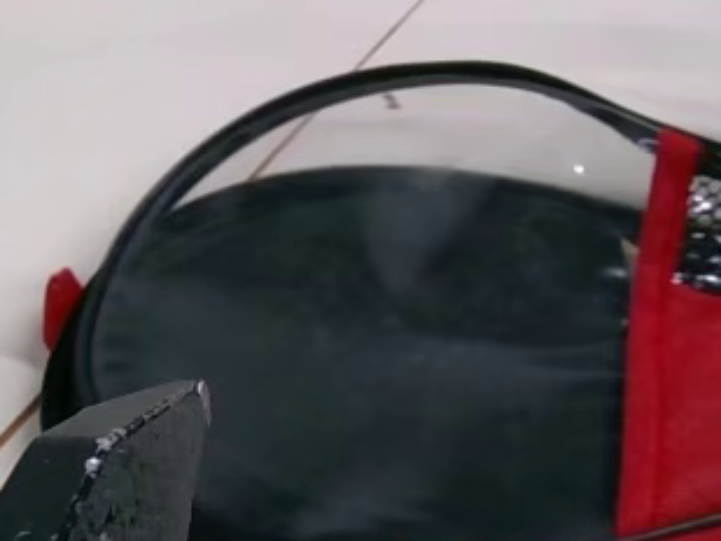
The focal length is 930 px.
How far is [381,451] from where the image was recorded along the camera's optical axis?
228 mm

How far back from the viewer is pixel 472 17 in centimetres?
44.5

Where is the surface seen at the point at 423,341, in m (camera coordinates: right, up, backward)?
(0.018, -0.020, -0.256)

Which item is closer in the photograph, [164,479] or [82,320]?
[164,479]

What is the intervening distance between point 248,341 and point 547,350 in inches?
3.25

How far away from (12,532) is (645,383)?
0.637ft

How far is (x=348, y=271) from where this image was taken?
279 millimetres

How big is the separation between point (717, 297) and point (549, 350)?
0.05 meters

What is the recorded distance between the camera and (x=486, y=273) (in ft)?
0.91

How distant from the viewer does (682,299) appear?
250mm

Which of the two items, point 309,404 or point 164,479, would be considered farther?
point 309,404

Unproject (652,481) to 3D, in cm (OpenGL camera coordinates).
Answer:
(6.9, -5.0, -21.2)

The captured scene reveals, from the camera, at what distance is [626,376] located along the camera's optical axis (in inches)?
9.35

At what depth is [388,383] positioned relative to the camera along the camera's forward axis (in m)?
0.24

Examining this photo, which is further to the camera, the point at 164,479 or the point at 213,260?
the point at 213,260

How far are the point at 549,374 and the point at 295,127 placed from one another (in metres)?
0.14

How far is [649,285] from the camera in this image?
0.26 m

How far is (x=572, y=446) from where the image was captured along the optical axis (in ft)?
0.74

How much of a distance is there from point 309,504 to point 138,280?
0.302ft

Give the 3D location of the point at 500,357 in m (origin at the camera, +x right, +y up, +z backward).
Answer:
(0.038, -0.024, -0.250)
